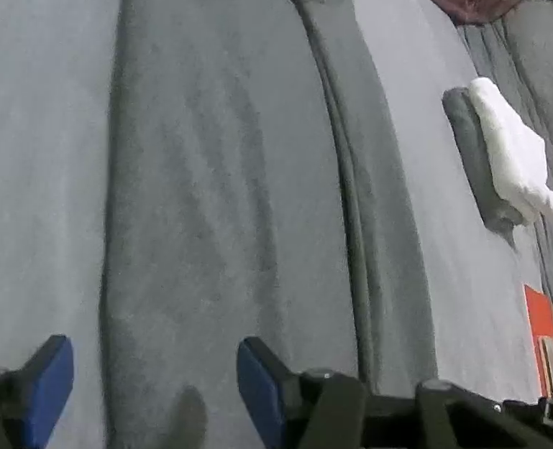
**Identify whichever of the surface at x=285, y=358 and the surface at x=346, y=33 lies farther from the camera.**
the surface at x=346, y=33

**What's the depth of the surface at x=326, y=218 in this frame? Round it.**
0.32 m

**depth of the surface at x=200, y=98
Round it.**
0.24 m

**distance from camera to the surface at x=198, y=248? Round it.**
0.21 m

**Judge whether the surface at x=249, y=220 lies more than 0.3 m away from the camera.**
no

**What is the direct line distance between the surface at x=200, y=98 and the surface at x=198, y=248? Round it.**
0.08 m

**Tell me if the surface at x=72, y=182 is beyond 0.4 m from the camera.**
no

